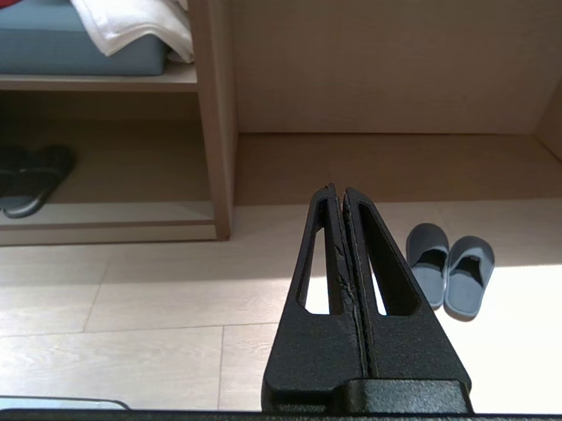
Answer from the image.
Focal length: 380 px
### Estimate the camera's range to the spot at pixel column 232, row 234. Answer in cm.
102.1 centimetres.

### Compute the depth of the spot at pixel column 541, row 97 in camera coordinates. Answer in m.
1.316 metres.

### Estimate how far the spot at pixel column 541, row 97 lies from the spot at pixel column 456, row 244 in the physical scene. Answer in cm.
79.6 centimetres.

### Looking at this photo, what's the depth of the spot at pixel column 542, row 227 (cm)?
104.5 centimetres.

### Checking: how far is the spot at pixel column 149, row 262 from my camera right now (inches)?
37.4 inches.

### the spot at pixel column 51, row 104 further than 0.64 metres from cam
Yes.

